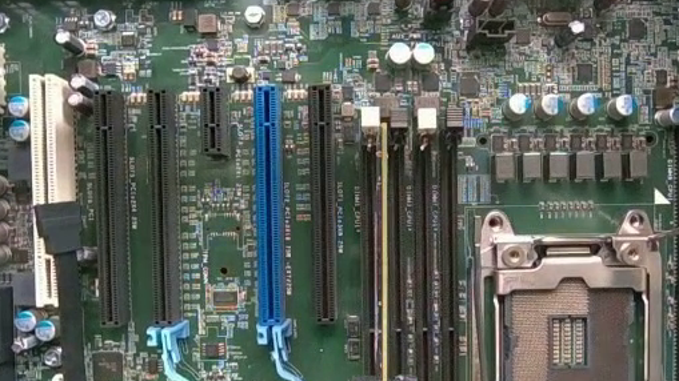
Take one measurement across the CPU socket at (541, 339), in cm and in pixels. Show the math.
Real size ≈ 7.5 cm
Edge pixels: (476, 340), (662, 338)
Size in pixels = √((662 − 476)² + (340 − 338)²) = 186 px
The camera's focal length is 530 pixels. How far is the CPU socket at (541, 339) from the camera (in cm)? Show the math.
Distance = focal length × real size ÷ size in pixels = 530 × 7.5 ÷ 186 = 21.4 cm
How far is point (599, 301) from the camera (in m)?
0.205
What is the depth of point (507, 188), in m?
0.206
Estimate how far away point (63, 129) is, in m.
0.196
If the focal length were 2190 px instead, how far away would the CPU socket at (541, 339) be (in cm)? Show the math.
Distance = focal length × real size ÷ size in pixels = 2190 × 7.5 ÷ 186 = 88.3 cm
